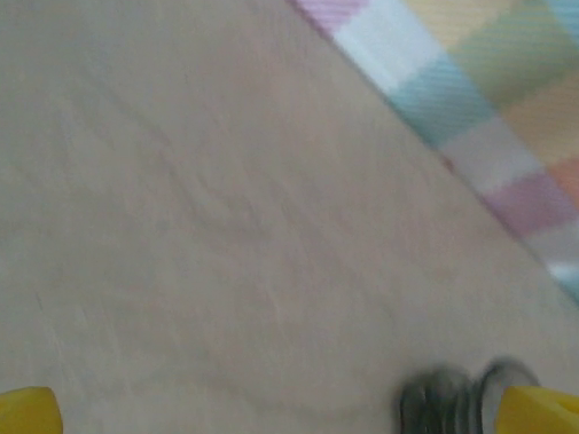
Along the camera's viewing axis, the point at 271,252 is 13.5 inches out.
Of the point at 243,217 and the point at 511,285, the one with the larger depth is the point at 511,285.
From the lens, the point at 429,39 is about 17.7 inches away.
